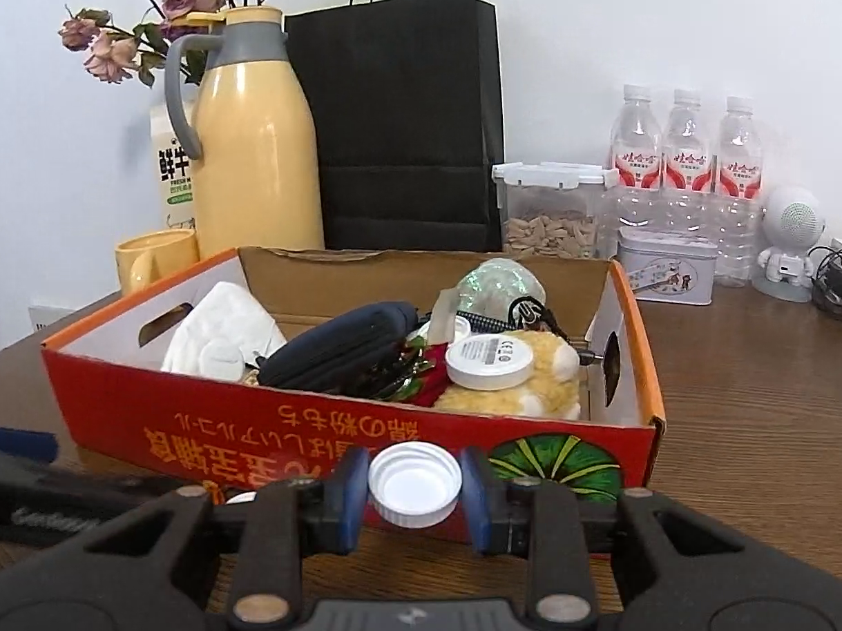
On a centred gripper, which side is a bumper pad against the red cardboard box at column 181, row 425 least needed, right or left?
Right
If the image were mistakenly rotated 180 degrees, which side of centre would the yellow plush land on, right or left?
Left
